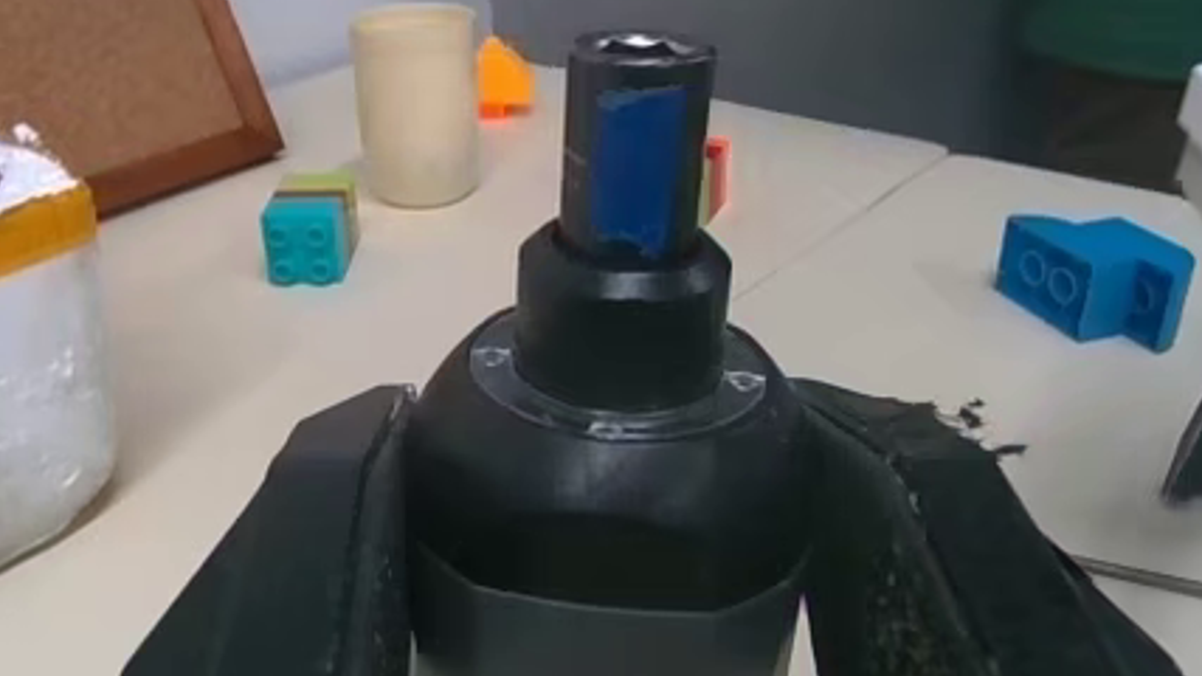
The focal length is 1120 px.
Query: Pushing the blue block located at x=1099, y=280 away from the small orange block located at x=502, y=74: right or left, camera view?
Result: right
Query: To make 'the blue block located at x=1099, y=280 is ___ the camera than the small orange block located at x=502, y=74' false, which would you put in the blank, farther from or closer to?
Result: farther from
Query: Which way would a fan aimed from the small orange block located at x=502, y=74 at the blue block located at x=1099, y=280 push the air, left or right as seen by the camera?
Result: right
